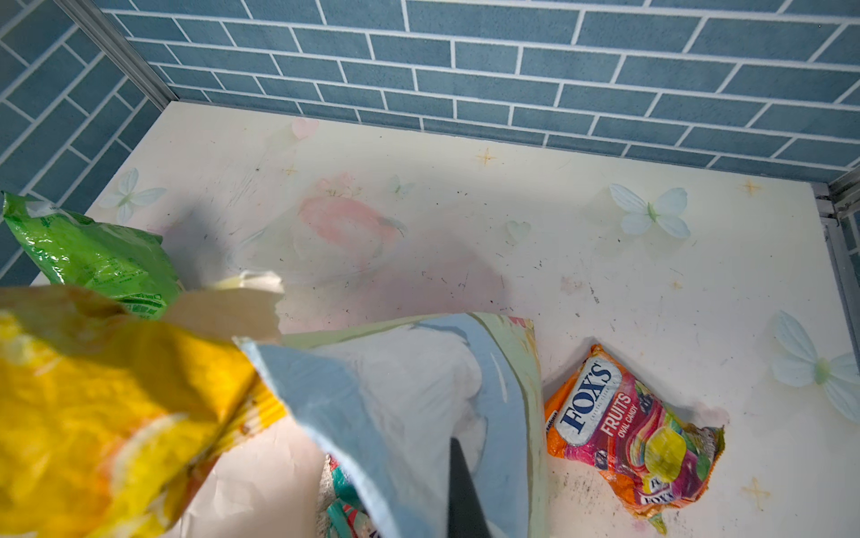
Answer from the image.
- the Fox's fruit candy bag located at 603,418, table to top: 2.6 inches
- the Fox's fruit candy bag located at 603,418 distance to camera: 11.6 inches
